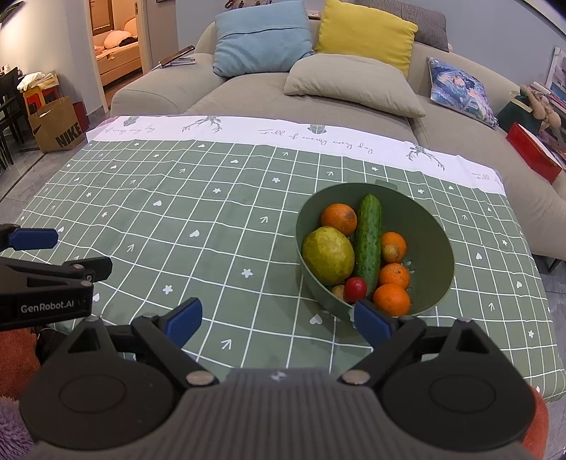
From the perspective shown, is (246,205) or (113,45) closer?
(246,205)

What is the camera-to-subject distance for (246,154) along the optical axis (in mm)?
529

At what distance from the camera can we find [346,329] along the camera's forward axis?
0.29m

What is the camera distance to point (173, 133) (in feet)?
1.97

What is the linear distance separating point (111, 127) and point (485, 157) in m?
1.18

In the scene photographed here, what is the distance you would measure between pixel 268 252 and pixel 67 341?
0.31 metres

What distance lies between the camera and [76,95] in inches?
57.70

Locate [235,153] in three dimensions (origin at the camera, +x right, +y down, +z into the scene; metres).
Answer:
(-0.094, -0.180, 0.533)

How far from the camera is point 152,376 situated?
5.3 centimetres

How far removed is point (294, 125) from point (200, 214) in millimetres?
370

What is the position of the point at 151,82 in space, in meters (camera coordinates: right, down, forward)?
(-0.452, -0.549, 0.737)

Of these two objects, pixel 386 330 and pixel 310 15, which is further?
pixel 310 15

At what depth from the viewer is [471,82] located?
0.80 meters

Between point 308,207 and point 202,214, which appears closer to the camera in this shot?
point 308,207

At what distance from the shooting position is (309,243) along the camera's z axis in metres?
0.31

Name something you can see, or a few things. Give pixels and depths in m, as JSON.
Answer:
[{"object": "orange", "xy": [339, 219], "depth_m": 0.321}, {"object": "yellow-green fruit", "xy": [328, 255], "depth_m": 0.289}, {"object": "green bowl", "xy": [435, 254], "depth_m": 0.300}, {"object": "cucumber", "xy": [368, 242], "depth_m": 0.316}, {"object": "grey sofa", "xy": [247, 92], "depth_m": 0.792}, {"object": "small red fruit", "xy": [355, 288], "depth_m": 0.277}]

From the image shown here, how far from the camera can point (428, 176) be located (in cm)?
51.5

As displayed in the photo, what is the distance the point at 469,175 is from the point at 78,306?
2.496 ft
